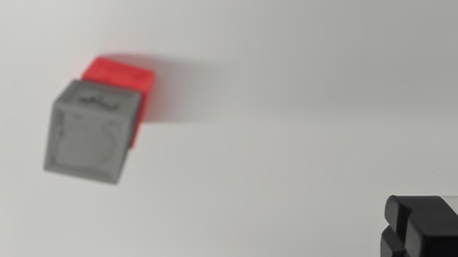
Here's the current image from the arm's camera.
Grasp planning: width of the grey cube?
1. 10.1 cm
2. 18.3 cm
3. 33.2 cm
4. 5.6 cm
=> 4. 5.6 cm
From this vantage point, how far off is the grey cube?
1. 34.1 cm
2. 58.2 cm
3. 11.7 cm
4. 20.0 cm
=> 1. 34.1 cm
